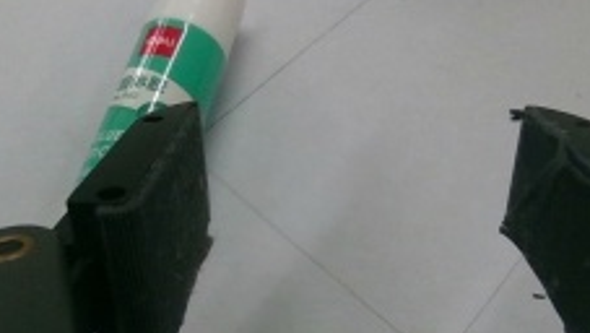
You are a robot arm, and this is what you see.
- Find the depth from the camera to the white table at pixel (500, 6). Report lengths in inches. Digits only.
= 7.8
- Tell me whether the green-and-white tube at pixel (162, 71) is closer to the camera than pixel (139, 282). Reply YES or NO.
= NO
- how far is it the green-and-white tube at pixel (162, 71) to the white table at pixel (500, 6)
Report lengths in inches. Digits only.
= 4.7
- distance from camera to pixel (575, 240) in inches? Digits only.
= 3.3
